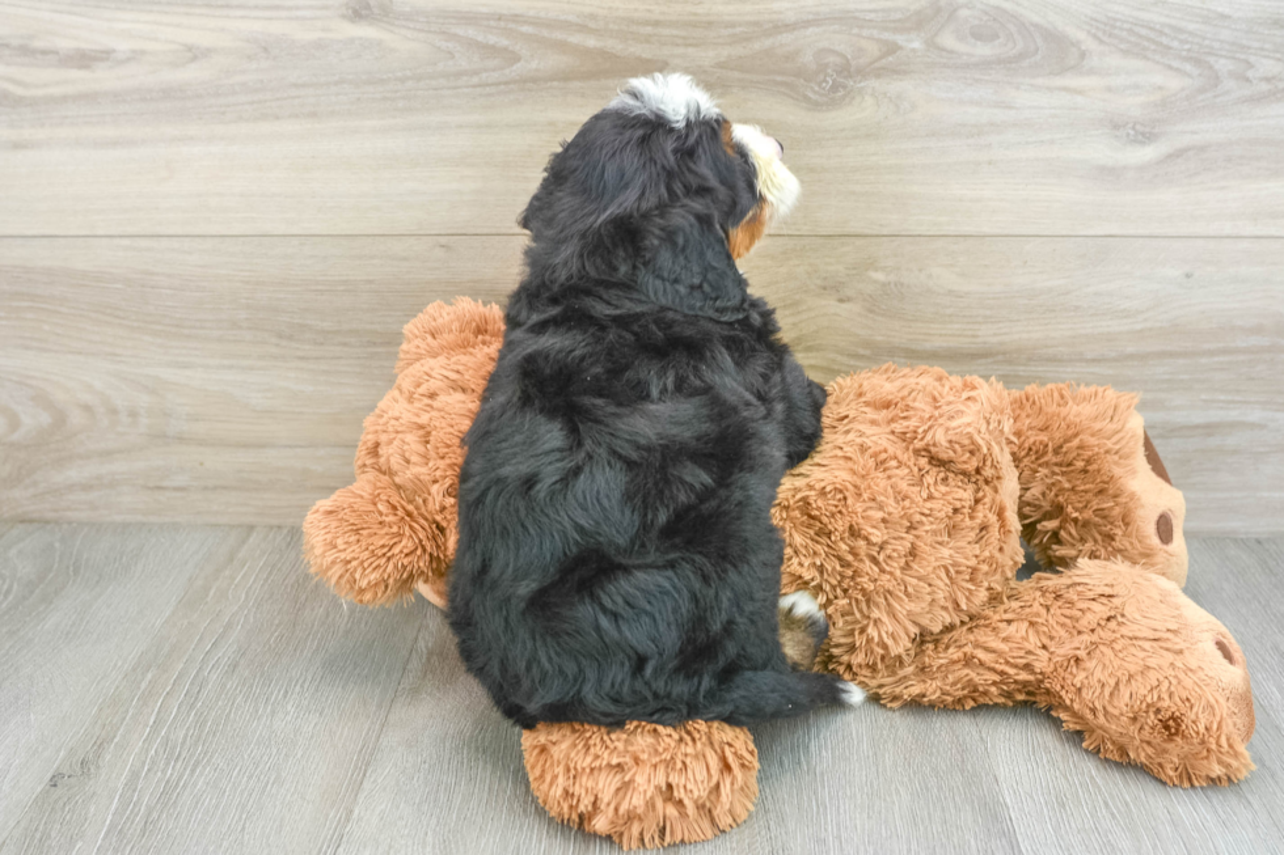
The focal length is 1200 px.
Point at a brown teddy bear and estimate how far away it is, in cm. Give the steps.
Location: (868, 574)
Endpoints: (304, 528), (1228, 633)
Span in the image = sqrt((1228 - 304)**2 + (633 - 528)**2) = 930 px
Real span ~ 47.4 cm
Depth = focal length * real span / span in the image = 1200 * 47.4 / 930 = 61.2 cm
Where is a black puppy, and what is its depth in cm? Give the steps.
Location: (638, 436)
Endpoints: (617, 724), (670, 75)
Span in the image = sqrt((670 - 617)**2 + (724 - 75)**2) = 651 px
Real span ~ 30.2 cm
Depth = focal length * real span / span in the image = 1200 * 30.2 / 651 = 55.7 cm
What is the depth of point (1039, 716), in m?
0.63
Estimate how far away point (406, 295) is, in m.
0.76
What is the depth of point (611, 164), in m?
0.57
